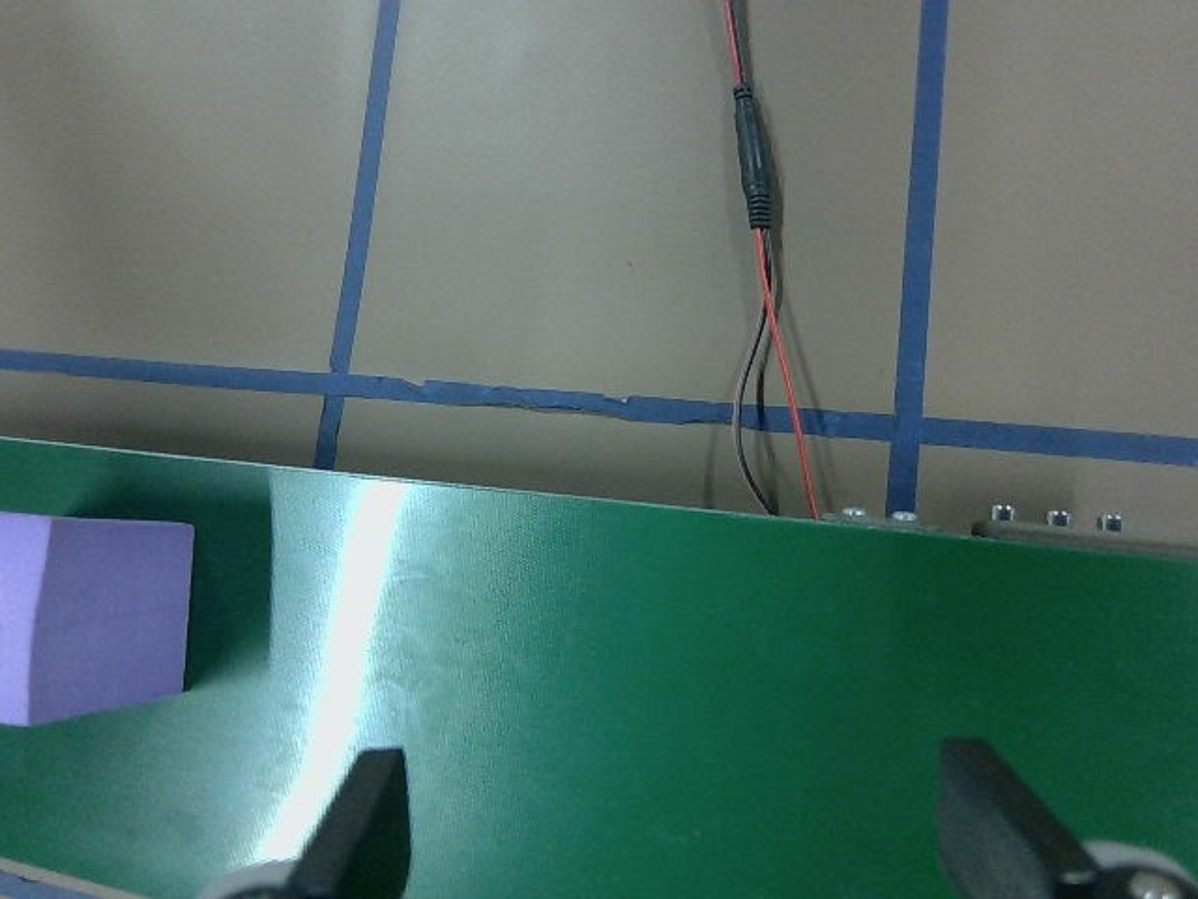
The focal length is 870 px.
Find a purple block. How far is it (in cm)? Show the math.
Position in the image: (96, 618)
Edges: (97, 519), (97, 710)
Apparent size = 710 - 519 = 191 px
Physical size: about 5.9 cm
Depth = focal length * physical size / apparent size = 870 * 5.9 / 191 = 26.9 cm
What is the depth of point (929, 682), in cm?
24.0
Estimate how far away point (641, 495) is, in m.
0.34
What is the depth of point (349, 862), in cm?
11.4
